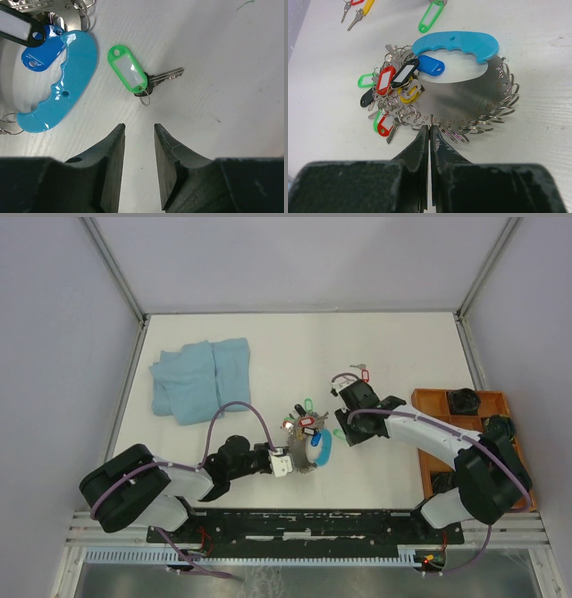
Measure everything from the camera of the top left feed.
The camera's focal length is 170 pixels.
Of point (172, 178) and the blue handle at pixel (62, 84), the one farther from the camera is the blue handle at pixel (62, 84).
Taking depth into account, point (115, 115) and the green-tagged key at pixel (129, 74) are 5 cm apart.
The camera's distance to the green-tagged key at pixel (129, 74) comes out to 16 cm.
When point (230, 205) and point (223, 110) are compared by distance to the camera, the closer is point (230, 205).
The distance between the lens and point (8, 31) is 12 cm.
Judging by eye, point (115, 115) is 18 cm from the camera.
